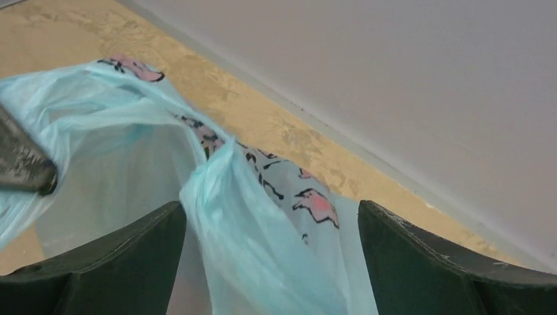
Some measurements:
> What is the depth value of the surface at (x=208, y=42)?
roughly 562 mm
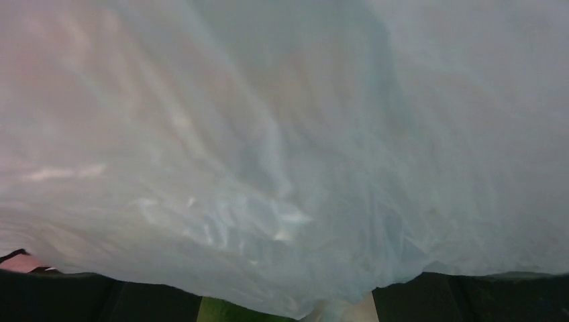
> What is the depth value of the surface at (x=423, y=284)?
roughly 73 mm
